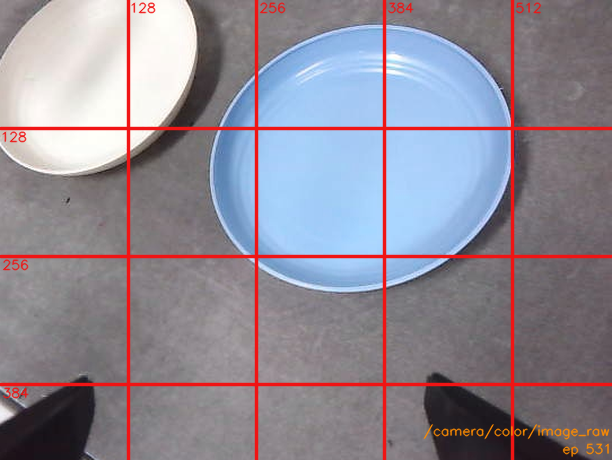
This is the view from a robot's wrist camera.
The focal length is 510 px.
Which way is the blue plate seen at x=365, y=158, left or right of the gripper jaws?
right
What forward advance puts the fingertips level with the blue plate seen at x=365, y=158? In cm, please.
roughly 25.9 centimetres
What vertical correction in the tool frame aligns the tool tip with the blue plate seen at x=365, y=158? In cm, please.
1.6 centimetres up
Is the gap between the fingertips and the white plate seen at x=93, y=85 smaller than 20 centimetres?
no
